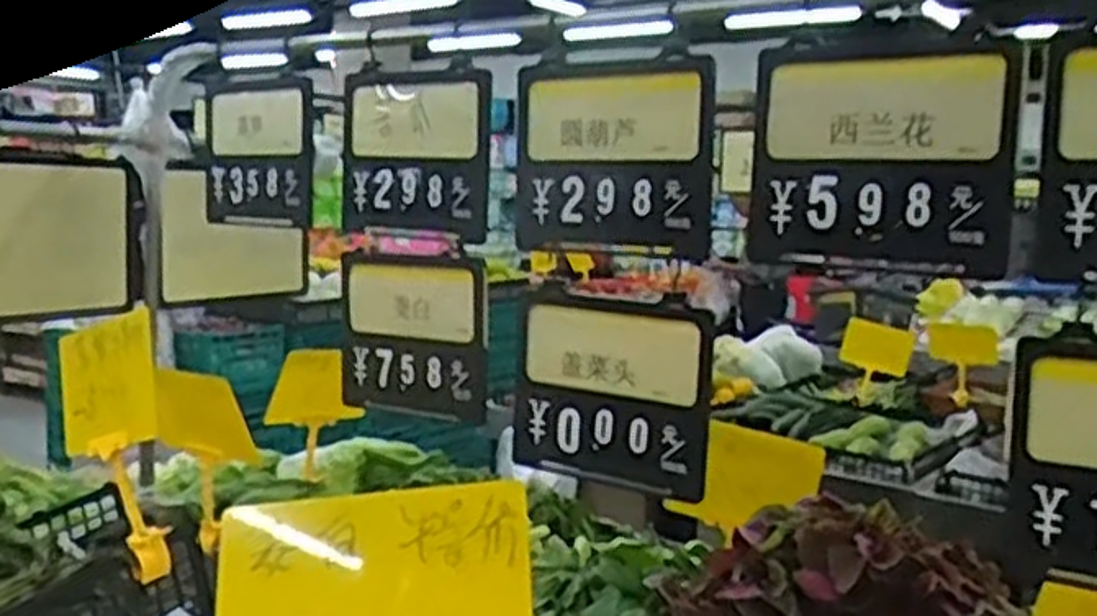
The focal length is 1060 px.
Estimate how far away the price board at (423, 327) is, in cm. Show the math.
Endpoints: (414, 255), (415, 414)
True span ≈ 19.1 cm
Span in pixels = √((415 - 414)² + (414 - 255)²) = 159 px
Depth = focal length · true span / span in pixels = 1060 · 19.1 / 159 = 127.3 cm
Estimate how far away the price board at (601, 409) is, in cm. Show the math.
Endpoints: (617, 300), (619, 486)
True span ≈ 19.1 cm
Span in pixels = √((619 - 617)² + (486 - 300)²) = 186 px
Depth = focal length · true span / span in pixels = 1060 · 19.1 / 186 = 108.8 cm
